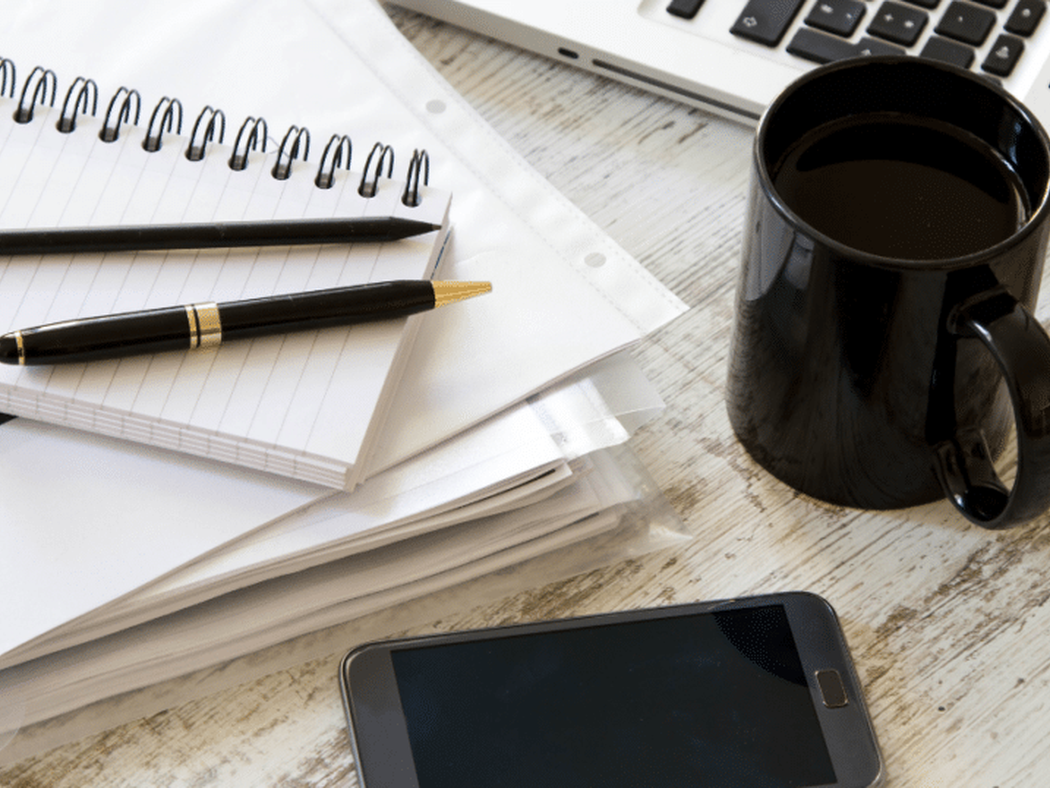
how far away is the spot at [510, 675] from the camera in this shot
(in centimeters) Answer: 41.3
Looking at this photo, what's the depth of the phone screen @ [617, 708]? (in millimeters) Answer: 408
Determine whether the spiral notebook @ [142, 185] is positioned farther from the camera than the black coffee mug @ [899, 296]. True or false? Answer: True.
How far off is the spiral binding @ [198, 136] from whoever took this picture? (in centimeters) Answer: 47.0
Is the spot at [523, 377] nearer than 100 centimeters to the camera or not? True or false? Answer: True.
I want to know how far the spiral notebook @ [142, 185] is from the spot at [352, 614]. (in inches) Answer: 4.7
